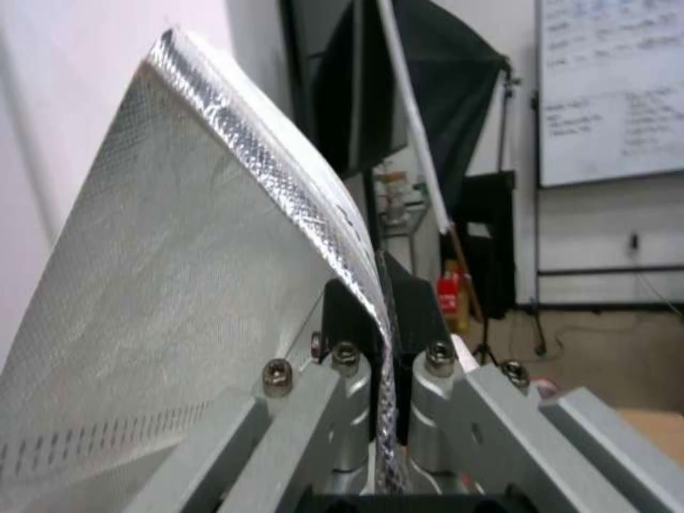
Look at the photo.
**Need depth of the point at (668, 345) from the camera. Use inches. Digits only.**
82.6

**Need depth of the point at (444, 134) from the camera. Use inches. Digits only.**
48.3

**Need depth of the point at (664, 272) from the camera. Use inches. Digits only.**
90.3

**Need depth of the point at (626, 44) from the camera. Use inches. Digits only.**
76.0

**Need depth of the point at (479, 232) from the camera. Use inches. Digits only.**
103.4

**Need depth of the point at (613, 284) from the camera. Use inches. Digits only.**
95.4

